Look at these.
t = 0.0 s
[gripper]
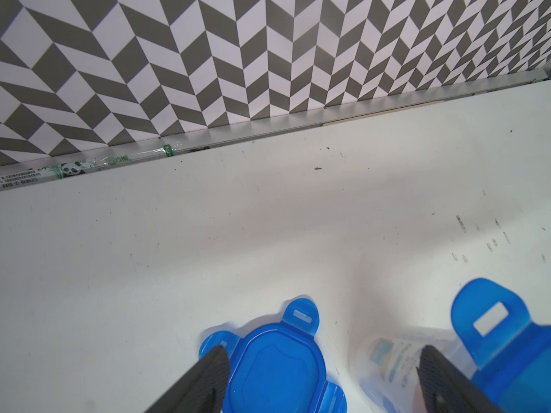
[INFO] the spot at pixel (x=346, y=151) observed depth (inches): 11
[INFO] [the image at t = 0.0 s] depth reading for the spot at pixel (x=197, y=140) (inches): 11
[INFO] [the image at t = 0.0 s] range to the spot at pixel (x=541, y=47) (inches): 12
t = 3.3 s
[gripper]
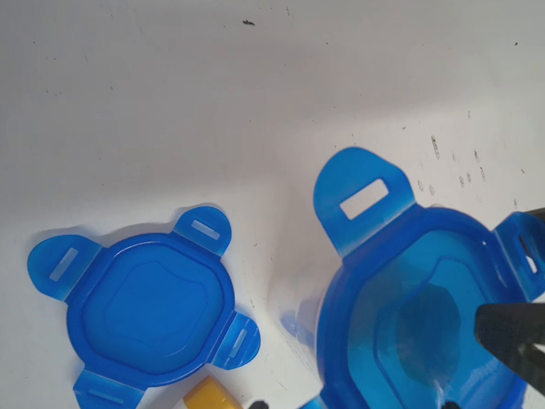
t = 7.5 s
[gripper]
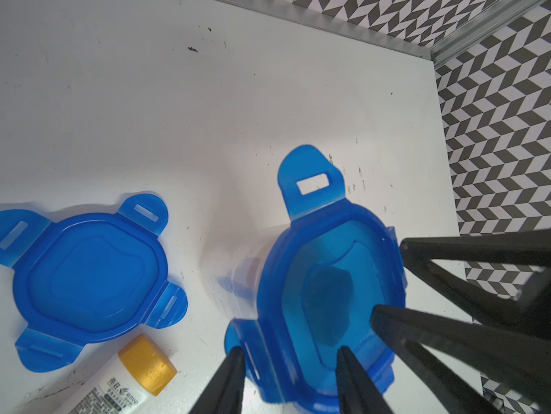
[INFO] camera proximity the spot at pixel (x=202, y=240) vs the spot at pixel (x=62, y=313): spot at pixel (x=62, y=313)
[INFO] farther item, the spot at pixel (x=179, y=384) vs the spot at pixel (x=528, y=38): spot at pixel (x=528, y=38)
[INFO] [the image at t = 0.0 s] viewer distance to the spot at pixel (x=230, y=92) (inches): 10
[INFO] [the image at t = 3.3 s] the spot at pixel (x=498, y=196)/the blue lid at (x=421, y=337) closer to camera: blue lid at (x=421, y=337)
